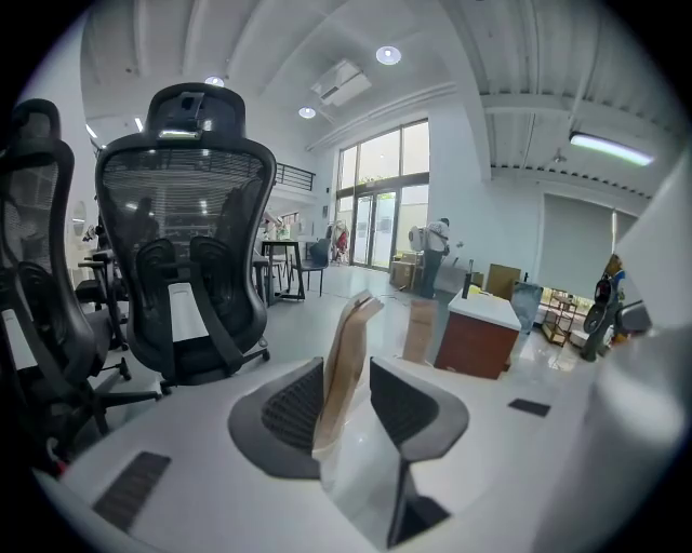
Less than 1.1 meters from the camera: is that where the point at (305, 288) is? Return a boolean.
False
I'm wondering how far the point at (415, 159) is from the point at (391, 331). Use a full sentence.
The estimated distance from the point at (415, 159) to the point at (391, 331) is 4.22 meters.
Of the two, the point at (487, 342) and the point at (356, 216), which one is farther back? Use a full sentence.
In terms of distance to the camera, between the point at (487, 342) and the point at (356, 216) the larger belongs to the point at (356, 216).
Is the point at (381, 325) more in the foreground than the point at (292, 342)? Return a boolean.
False
